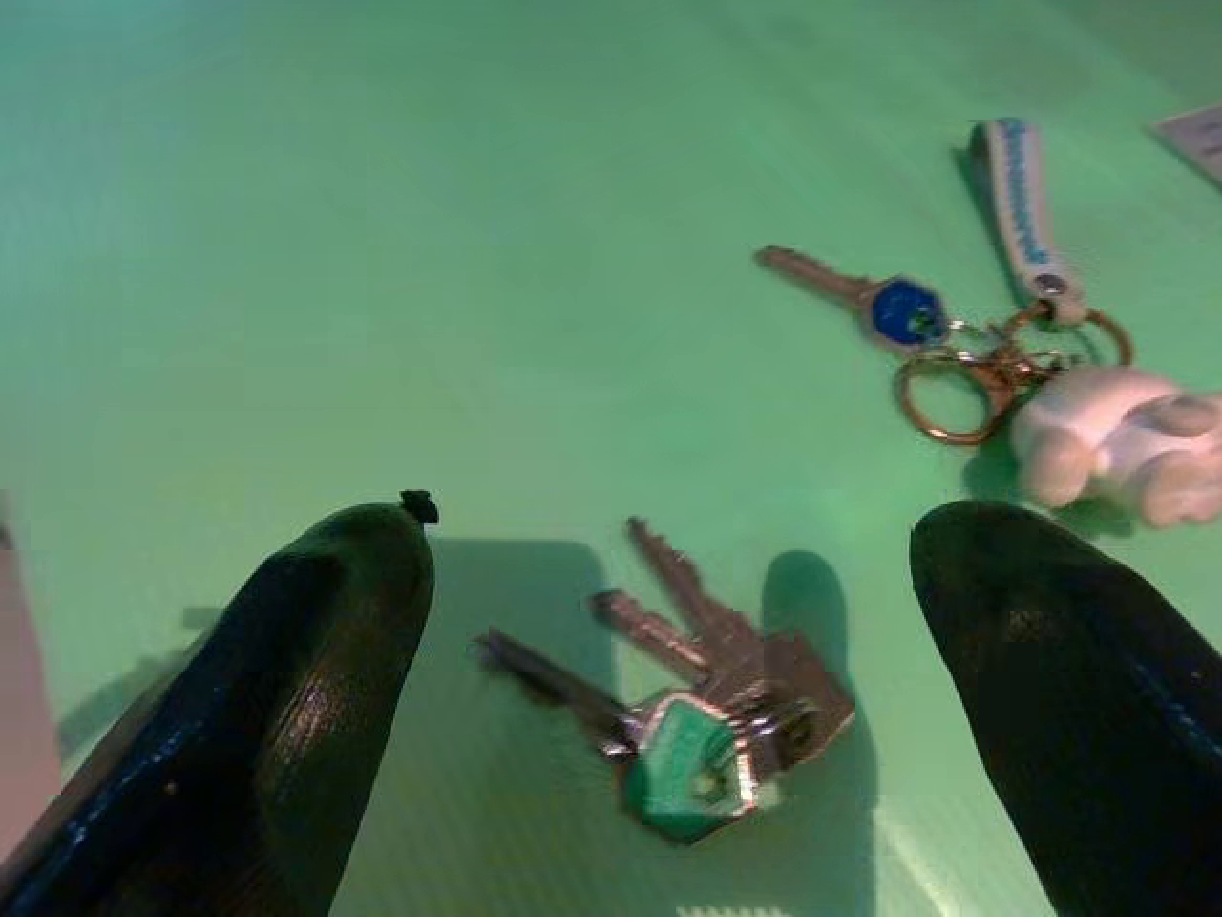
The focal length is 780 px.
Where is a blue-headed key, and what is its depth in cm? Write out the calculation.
Position in the image: (902, 314)
Endpoints: (766, 247), (945, 336)
Apparent size = √((945 − 766)² + (336 − 247)²) = 200 px
True size ≈ 5.1 cm
Depth = focal length × true size / apparent size = 780 × 5.1 / 200 = 19.9 cm
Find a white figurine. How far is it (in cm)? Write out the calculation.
Position in the image: (1117, 434)
Endpoints: (1116, 367), (1116, 501)
Apparent size = 501 − 367 = 134 px
True size ≈ 2.9 cm
Depth = focal length × true size / apparent size = 780 × 2.9 / 134 = 16.9 cm
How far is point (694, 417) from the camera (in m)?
0.176
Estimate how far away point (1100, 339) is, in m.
0.200
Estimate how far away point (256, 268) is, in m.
0.188
